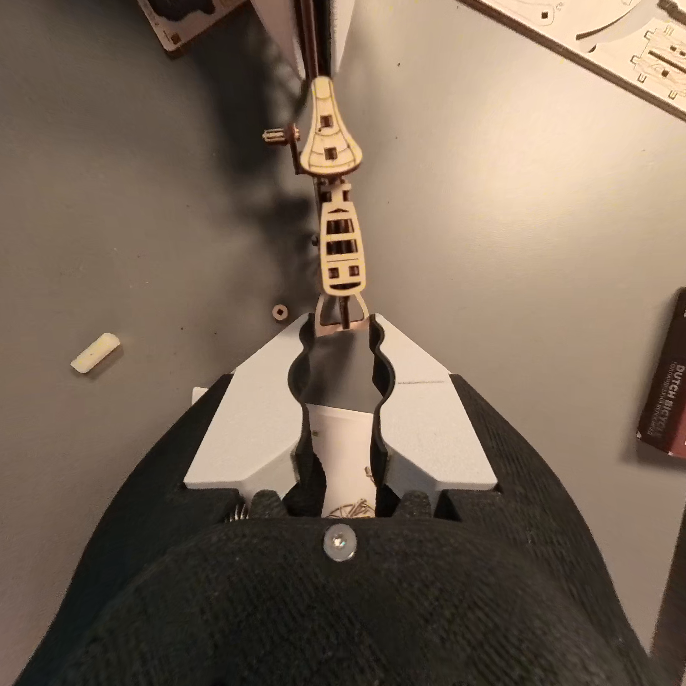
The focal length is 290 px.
[request] Please report the distance between the lens and the spot at pixel (556, 4). (in metres)
[reply] 0.144 meters
[request] From where the camera is, is the spot at pixel (237, 587) the more distant one compared to the spot at pixel (545, 145)?
[reply] No
[request] What's the z-distance of the spot at pixel (0, 438) from the camera (metres)?
[reply] 0.182 meters
[request] Checking: how far is the spot at pixel (182, 104) from the spot at pixel (237, 587) (metres)?
[reply] 0.212 meters
[request] Estimate how far from the lens the spot at pixel (144, 263) is. (in metres)
[reply] 0.167 meters
[request] The spot at pixel (144, 263) from the spot at pixel (445, 162), distance (metres)?
[reply] 0.179 meters
